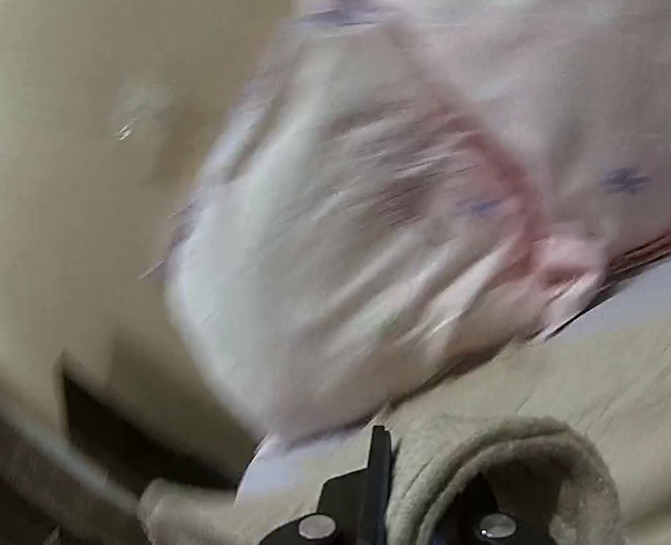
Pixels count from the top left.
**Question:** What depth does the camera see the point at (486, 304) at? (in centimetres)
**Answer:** 29.3 centimetres

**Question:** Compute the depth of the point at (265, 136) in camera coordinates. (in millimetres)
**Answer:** 308 millimetres

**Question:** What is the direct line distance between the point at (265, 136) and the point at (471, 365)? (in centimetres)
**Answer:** 22.6 centimetres

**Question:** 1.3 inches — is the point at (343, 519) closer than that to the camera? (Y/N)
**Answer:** N

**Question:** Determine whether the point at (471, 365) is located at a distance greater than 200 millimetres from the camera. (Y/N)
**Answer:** Y

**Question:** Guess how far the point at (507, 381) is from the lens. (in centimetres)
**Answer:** 27.5 centimetres

